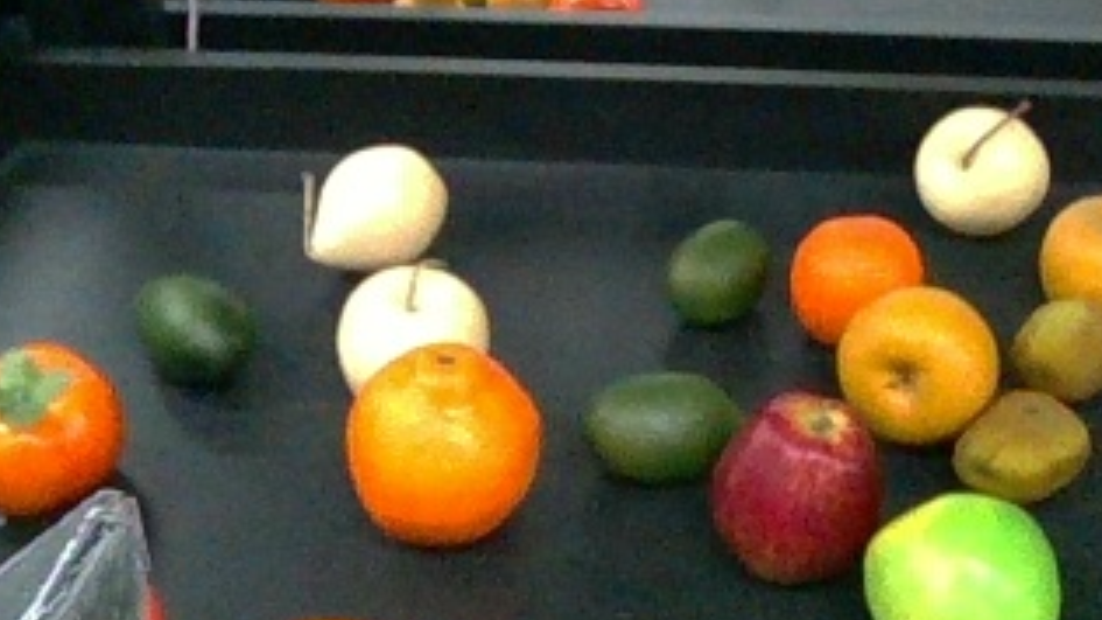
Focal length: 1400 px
What's the minimum gripper opening that fits around the red apple at pixel (799, 488)? A rough figure will do. Say it as you would aloud.
Answer: Eighty-one millimetres.
Which of these two is further from the camera: the red apple at pixel (799, 488), the cream-white pear-like fruit?
Answer: The cream-white pear-like fruit.
How far into the scene is the golden-yellow apple at pixel (914, 366), counting from the camera? A rough figure will do. Say it as you would aloud.
Answer: Seven hundred thirty-eight millimetres.
Tell me the width of the dark green avocado in the real world. A rough figure will do. Say it as you would aloud.
Answer: Sixty-seven millimetres.
Distance of the red-orange persimmon from the lens? A rough figure will do. Say it as you would aloud.
Answer: Six hundred eighty-two millimetres.
How long would a straight line from the bright green apple at pixel (967, 590) to the red apple at pixel (799, 488) be? A rough figure will do. Say it as you would aloud.
Answer: Ninety-one millimetres.
